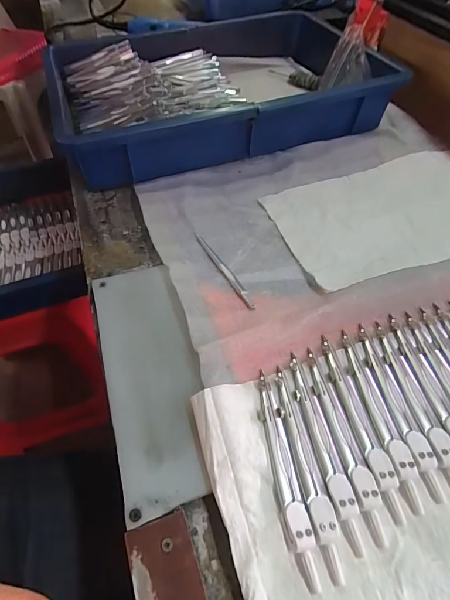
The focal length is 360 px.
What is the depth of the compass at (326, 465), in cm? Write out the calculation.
Edge pixels: (291, 354), (364, 555)
Physical size ≈ 14.6 cm
Size in the image = √((364 - 291)² + (555 - 354)²) = 214 px
Depth = focal length × physical size / size in the image = 360 × 14.6 / 214 = 24.6 cm
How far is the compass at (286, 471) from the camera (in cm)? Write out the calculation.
Edge pixels: (259, 376), (320, 593)
Physical size ≈ 14.6 cm
Size in the image = √((320 - 259)² + (593 - 376)²) = 225 px
Depth = focal length × physical size / size in the image = 360 × 14.6 / 225 = 23.4 cm
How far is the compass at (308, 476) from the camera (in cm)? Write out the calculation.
Edge pixels: (280, 369), (342, 584)
Physical size ≈ 14.7 cm
Size in the image = √((342 - 280)² + (584 - 369)²) = 224 px
Depth = focal length × physical size / size in the image = 360 × 14.7 / 224 = 23.6 cm
